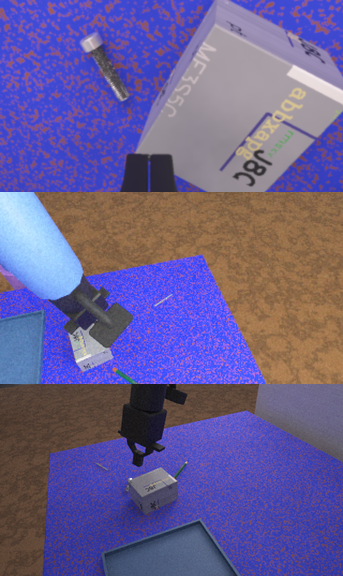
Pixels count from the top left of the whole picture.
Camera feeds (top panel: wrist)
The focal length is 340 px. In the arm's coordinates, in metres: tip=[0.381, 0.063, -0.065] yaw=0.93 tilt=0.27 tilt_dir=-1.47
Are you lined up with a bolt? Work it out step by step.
Bolt: at (104, 64)
Going straight down, the gripper lands at: (162, 122)
Gap right in the picture ≈ -0.042 m
Gap up in the picture ≈ 0.006 m
Picture right, in the arm's axes = (cos(yaw), sin(yaw)) = (cos(0.93), sin(0.93)) = (0.598, 0.802)
Picture up, in the arm's axes = (-sin(yaw), cos(yaw)) = (-0.802, 0.598)
Move = gap right × picture right + gap up × picture up = -0.042 × (0.598, 0.802) + 0.006 × (-0.802, 0.598) = (-0.030, -0.030) m
Goal = tip + move = (0.381, 0.063) + (-0.030, -0.030) = (0.351, 0.033) m
Distance to move = √((-0.030)² + (-0.030)²) = 0.042 m
Lined up (within 0.02 m)? 0.042 ≥ 0.02, so no
